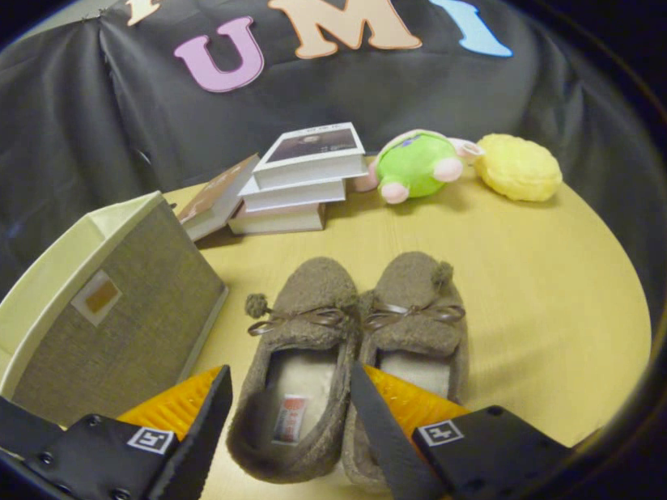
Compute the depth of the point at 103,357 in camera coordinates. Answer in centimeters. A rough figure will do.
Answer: Estimated at 13 cm.
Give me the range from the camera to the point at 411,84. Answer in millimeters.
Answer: I'd say 588 mm.
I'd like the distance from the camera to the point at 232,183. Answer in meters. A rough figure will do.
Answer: Depth: 0.43 m.
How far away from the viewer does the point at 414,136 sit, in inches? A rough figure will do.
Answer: Around 15 in.
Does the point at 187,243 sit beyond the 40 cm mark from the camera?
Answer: no
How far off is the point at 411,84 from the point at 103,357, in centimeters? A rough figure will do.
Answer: 89 cm
